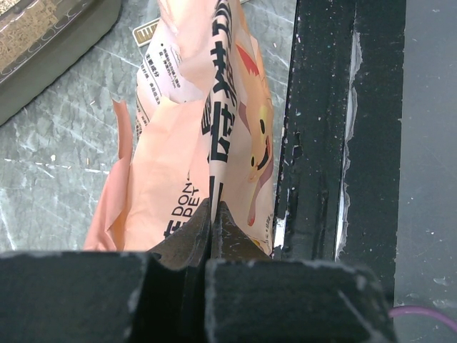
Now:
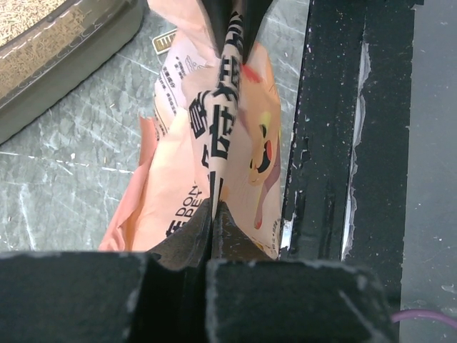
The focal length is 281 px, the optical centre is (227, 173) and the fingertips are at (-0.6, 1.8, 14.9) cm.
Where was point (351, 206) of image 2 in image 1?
[344, 202]
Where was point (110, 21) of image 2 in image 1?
[85, 11]
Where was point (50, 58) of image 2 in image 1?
[21, 54]
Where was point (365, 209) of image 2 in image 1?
[359, 205]
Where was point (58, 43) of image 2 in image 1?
[28, 36]
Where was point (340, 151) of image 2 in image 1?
[333, 145]
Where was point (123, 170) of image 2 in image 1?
[108, 171]
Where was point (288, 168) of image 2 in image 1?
[279, 164]
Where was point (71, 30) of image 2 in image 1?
[42, 21]
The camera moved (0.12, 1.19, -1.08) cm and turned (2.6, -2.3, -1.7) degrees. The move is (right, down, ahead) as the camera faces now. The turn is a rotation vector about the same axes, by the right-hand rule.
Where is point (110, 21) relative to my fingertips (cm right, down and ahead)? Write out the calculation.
In image 1: (85, 11)
Lens distortion: small
Without the rotation = (85, 11) rotated by (-2.6, 2.3, 1.7) degrees = (107, 27)
Shift in y = 27 − 21 = 6 px, too small to triangulate
Estimated depth ≈ 29.3 cm
Right of the camera ≈ -12.4 cm
Down from the camera ≈ -16.0 cm
From the fingertips = (right, down, depth) − fingertips = (-12.4, -16.0, 29.3) − (-0.6, 1.8, 14.9) = (-11.8, -17.8, 14.4) cm
Between the fingers? no
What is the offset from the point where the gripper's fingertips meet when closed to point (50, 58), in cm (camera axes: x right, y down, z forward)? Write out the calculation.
In image 1: (21, 54)
Lens distortion: small
Without the rotation = (21, 54) rotated by (-2.6, 2.3, 1.7) degrees = (45, 66)
Shift in y = 66 − 58 = 8 px, too small to triangulate
Estimated depth ≈ 28.5 cm
Right of the camera ≈ -18.3 cm
Down from the camera ≈ -11.8 cm
From the fingertips = (right, down, depth) − fingertips = (-18.3, -11.8, 28.5) − (-0.6, 1.8, 14.9) = (-17.7, -13.6, 13.6) cm
Between the fingers? no
